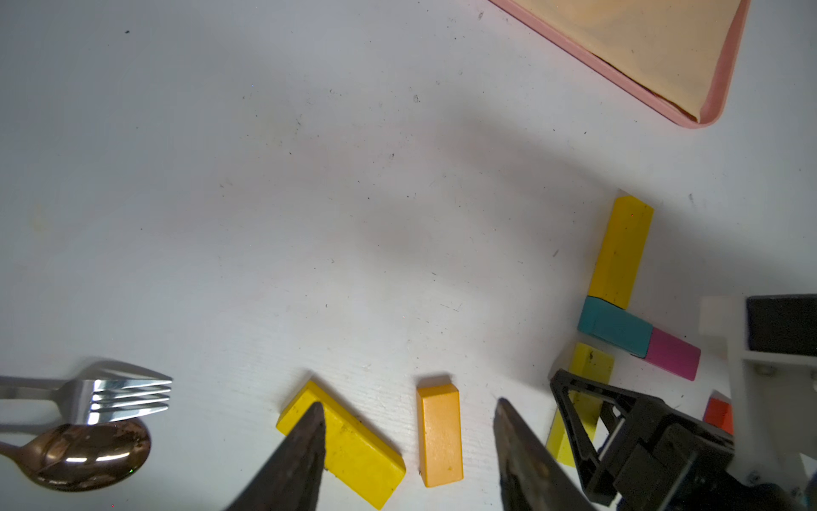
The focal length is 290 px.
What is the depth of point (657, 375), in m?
0.265
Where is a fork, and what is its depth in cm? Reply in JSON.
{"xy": [123, 394], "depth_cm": 17.3}
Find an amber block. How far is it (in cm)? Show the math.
Position in the image: (440, 435)
Edges: (418, 432), (461, 430)
Size in the image = √((461 − 418)² + (432 − 430)²) = 43 px
Physical size ≈ 3.1 cm
Depth = focal length × physical size / size in the image = 290 × 3.1 / 43 = 20.9 cm
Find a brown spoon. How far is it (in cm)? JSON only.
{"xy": [89, 455], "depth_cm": 16.8}
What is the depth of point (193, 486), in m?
0.183
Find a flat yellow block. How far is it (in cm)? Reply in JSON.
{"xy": [344, 447], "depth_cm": 18.9}
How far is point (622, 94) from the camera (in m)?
0.268
